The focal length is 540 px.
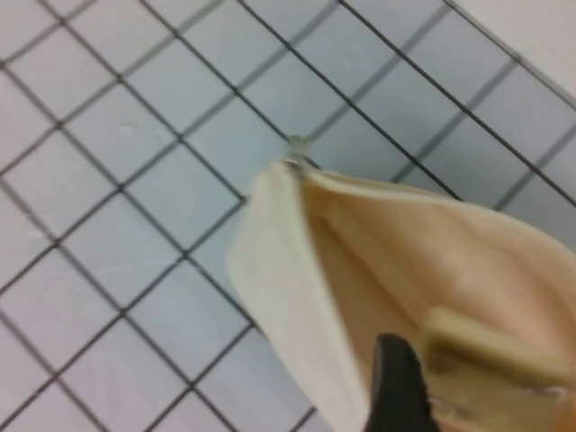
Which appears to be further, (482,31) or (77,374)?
(482,31)

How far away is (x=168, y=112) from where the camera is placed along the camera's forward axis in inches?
13.18

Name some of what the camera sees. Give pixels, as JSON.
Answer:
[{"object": "tan eraser", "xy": [490, 352]}]

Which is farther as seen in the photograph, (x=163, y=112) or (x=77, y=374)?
(x=163, y=112)

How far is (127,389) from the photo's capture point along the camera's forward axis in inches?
11.22

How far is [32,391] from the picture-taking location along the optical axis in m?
0.284

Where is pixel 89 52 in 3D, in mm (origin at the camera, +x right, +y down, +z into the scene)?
(-123, -109, 344)

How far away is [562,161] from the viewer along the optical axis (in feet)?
1.066

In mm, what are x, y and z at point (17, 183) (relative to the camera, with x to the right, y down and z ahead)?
(-156, -26, 320)

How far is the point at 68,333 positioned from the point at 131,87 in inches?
5.94

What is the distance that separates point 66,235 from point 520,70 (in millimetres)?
293

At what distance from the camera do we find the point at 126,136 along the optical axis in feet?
1.082

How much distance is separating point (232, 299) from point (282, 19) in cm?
18.2

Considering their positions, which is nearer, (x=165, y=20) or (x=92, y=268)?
(x=92, y=268)

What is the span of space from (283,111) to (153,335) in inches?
5.95

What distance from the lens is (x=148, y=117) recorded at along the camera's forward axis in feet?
1.093

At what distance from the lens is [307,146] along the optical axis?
325mm

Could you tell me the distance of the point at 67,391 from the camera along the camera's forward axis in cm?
28.5
